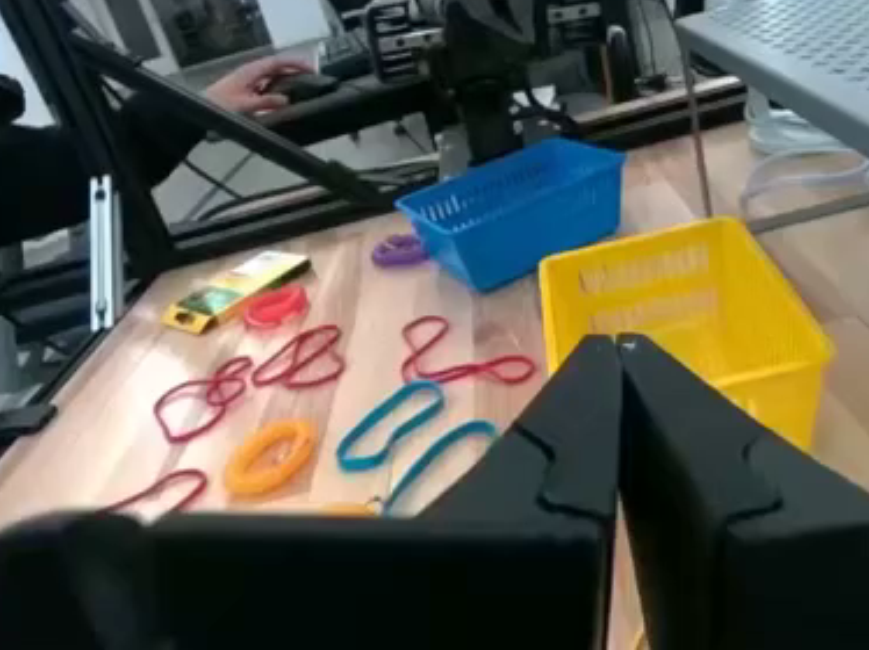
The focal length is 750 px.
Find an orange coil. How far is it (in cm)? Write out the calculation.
Pixel: (254, 479)
Edge pixels: (234, 493), (305, 422)
Span in pixels = √((305 − 234)² + (493 − 422)²) = 100 px
Real span ≈ 5.4 cm
Distance = focal length × real span ÷ span in pixels = 750 × 5.4 ÷ 100 = 40.5 cm
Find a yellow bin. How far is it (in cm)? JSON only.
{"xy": [684, 286], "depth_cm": 41.3}
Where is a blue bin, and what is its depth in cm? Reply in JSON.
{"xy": [528, 207], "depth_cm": 53.3}
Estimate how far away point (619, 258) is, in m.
0.408
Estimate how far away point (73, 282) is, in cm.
76.7
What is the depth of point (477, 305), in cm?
52.6
